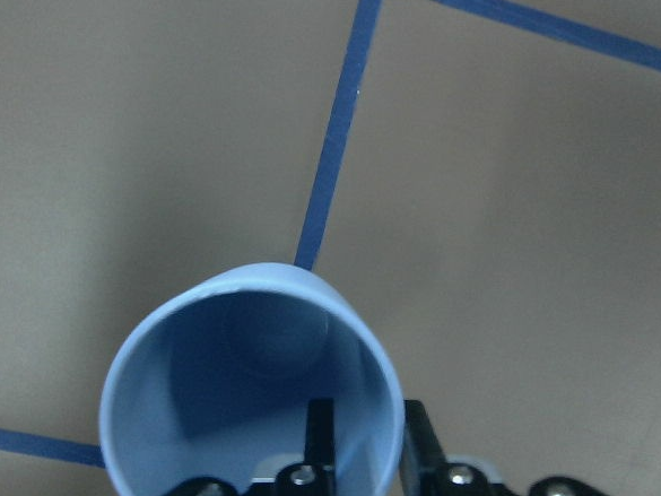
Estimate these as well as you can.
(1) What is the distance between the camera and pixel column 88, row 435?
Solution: 9.6 in.
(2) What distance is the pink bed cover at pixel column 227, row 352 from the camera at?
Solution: Not found.
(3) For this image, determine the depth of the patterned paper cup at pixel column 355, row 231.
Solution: Not in view.
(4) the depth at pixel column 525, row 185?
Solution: 10.0 in.
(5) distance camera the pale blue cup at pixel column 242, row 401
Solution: 8.6 in.
